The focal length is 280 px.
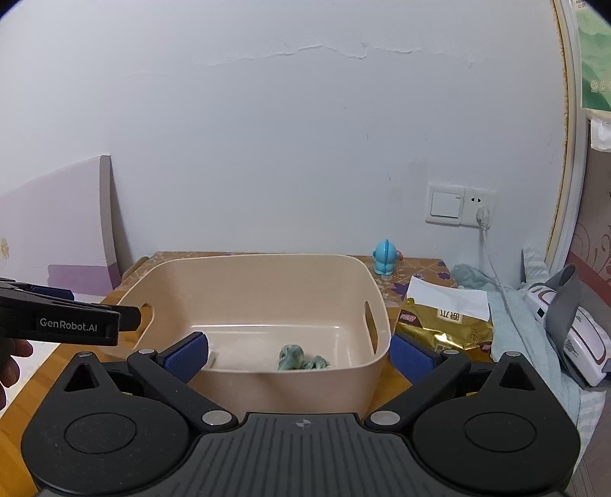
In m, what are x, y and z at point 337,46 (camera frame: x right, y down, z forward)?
(0.069, -0.445, 0.441)

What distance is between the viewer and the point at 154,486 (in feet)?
0.109

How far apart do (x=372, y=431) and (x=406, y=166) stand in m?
0.587

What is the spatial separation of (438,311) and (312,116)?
0.435 m

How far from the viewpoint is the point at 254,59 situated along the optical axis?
1.542 feet

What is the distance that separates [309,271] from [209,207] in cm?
37.1

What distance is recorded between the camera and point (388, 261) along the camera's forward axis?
0.548m

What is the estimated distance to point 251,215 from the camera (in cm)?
63.8

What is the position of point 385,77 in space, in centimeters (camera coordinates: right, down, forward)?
(16.4, -38.2, 46.2)

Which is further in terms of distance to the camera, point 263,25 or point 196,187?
point 196,187

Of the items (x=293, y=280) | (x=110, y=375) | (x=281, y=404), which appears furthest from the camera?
(x=293, y=280)

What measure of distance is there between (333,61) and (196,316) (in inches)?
21.36

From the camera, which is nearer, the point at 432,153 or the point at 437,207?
the point at 432,153

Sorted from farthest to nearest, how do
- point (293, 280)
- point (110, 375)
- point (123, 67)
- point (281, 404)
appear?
point (123, 67), point (293, 280), point (281, 404), point (110, 375)

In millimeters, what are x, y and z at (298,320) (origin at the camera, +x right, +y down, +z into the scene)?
(-7, 78, 422)

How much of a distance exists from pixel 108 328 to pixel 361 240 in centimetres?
56.6

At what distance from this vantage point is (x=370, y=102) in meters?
0.493

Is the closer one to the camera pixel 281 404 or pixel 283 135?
pixel 281 404

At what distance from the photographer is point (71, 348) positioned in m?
0.368

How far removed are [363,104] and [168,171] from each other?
47.0 cm

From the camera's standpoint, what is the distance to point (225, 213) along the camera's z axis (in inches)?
25.34

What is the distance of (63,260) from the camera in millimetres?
651

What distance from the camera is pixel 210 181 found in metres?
0.610
